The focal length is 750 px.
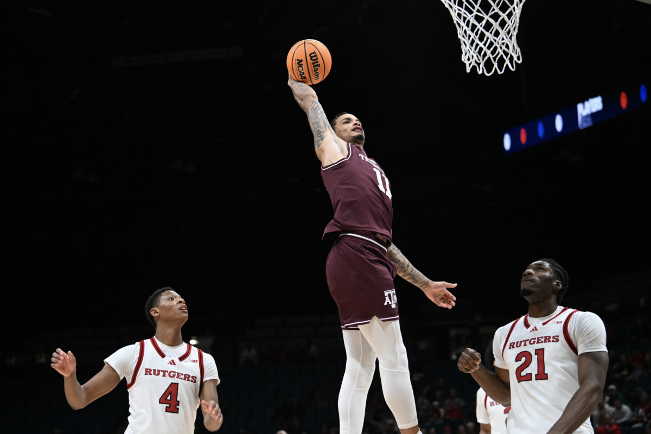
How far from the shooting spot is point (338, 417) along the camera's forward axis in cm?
1698

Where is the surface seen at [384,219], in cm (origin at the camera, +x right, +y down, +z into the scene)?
(37, 2, 474)

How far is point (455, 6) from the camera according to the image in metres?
5.93

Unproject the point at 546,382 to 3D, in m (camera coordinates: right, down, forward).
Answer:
(1.18, 0.88, 3.99)

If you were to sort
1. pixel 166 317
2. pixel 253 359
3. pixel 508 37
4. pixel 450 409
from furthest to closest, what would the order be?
pixel 253 359
pixel 450 409
pixel 508 37
pixel 166 317

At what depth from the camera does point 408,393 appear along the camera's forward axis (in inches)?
169

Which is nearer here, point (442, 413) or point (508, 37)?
point (508, 37)

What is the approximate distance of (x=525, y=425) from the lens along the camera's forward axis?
4.02 meters

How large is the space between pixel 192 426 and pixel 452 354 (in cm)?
1874

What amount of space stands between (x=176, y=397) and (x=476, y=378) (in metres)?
1.87

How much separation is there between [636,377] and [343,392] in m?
11.4

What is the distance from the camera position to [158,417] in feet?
15.2

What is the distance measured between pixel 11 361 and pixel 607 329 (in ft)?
53.9

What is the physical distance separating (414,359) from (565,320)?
17.1 m

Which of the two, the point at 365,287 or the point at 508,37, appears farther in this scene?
the point at 508,37

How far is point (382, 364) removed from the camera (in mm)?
4371

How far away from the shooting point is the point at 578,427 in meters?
3.73

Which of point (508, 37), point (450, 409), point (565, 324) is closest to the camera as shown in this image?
point (565, 324)

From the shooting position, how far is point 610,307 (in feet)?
61.7

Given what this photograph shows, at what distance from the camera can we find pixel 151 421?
4617mm

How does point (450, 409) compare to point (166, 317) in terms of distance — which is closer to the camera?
point (166, 317)

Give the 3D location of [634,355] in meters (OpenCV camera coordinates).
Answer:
(6.12, 2.74, 14.76)

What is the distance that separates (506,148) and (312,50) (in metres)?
10.6
